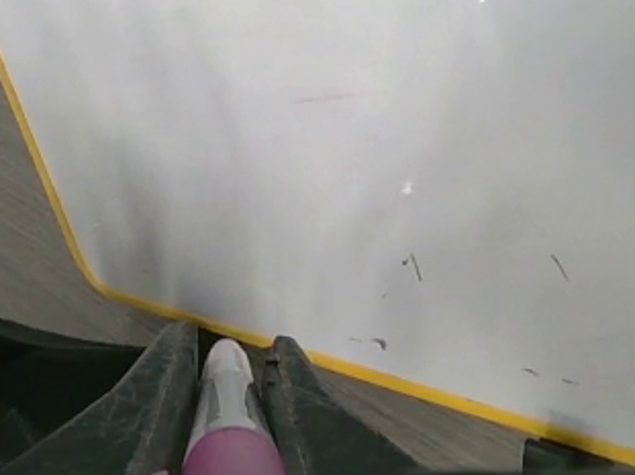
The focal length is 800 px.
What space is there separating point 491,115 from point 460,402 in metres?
0.105

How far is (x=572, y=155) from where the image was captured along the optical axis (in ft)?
0.637

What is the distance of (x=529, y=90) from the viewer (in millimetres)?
192

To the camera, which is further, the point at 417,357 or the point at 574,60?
the point at 417,357

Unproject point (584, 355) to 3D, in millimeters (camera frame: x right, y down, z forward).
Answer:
(72, 32, 224)

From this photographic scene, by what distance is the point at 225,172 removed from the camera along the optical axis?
0.274 m

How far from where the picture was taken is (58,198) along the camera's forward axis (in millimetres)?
352

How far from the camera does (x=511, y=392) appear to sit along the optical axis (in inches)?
9.75

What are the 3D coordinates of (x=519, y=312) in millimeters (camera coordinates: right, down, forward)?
(56, 21, 230)

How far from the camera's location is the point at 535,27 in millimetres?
182

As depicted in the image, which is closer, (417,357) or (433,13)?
(433,13)

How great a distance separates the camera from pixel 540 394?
0.241m

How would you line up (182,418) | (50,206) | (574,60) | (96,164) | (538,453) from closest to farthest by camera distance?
(182,418) → (574,60) → (538,453) → (96,164) → (50,206)

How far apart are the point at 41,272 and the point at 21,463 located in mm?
373

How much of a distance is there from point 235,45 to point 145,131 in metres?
0.065

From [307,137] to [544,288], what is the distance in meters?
0.080

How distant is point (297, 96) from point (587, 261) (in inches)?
3.62

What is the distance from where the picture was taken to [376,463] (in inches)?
3.31

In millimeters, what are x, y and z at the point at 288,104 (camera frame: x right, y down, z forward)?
(-9, -39, 239)

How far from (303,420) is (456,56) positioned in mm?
125

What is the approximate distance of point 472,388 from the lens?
257 mm

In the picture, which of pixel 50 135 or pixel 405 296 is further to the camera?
pixel 50 135

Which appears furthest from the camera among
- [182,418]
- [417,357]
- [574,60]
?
[417,357]
